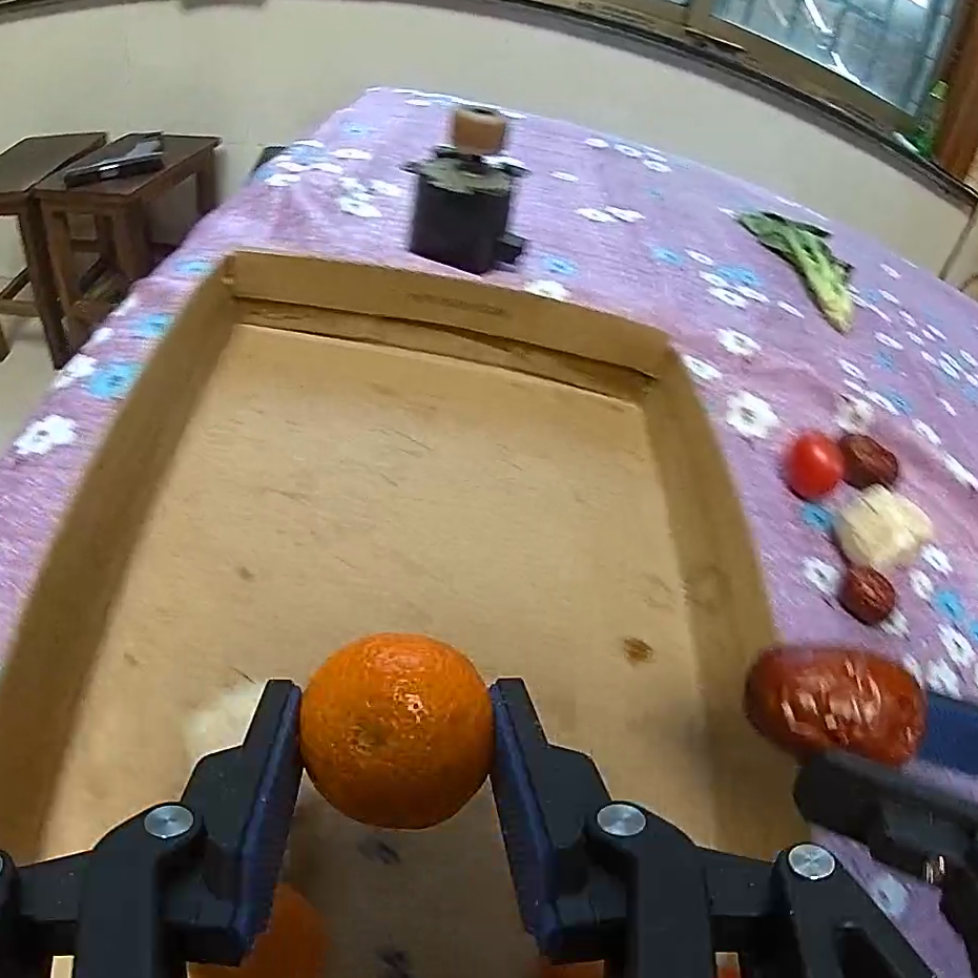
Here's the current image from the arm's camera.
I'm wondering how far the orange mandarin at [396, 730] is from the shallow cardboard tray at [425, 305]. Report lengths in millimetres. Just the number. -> 206
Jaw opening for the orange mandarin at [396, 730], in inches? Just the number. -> 1.3
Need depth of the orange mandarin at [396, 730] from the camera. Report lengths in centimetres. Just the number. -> 10.3
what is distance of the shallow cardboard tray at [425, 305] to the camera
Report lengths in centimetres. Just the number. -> 26.4
